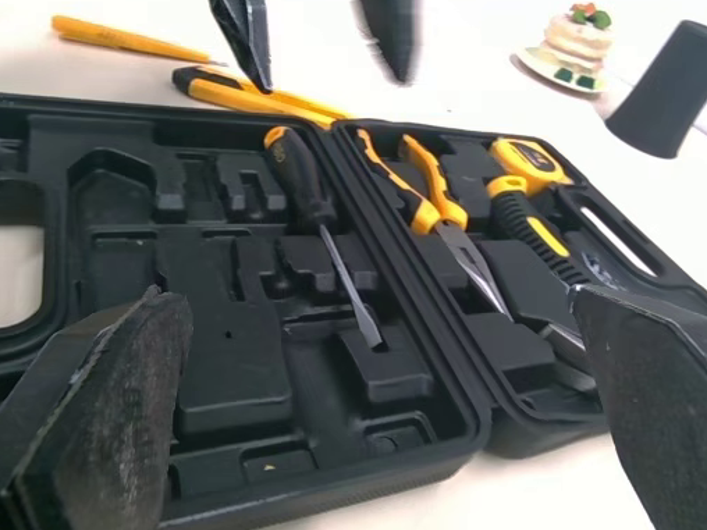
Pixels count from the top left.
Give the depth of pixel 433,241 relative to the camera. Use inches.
approx. 11.8 inches

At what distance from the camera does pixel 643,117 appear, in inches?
approx. 23.2 inches

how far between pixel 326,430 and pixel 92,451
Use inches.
approx. 6.0 inches

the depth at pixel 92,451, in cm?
approx. 6.1 centimeters

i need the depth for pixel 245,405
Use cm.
approx. 18.9 centimeters

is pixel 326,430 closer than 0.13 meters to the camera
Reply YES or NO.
NO

